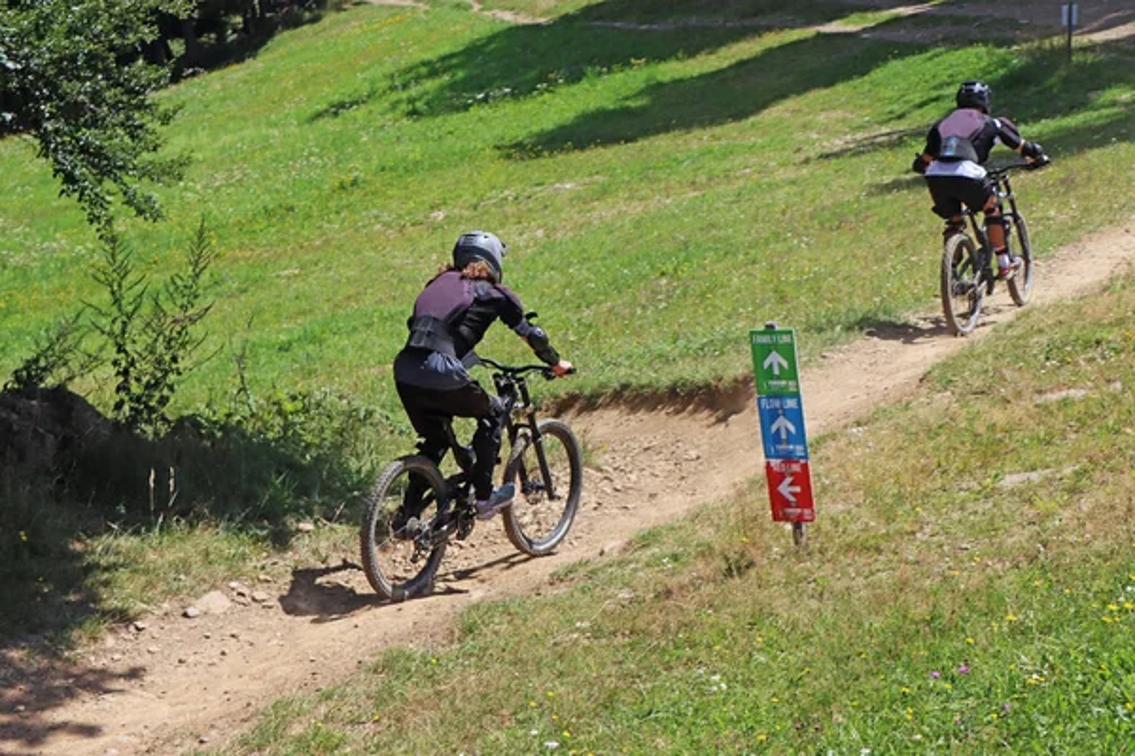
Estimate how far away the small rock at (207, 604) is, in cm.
941.4
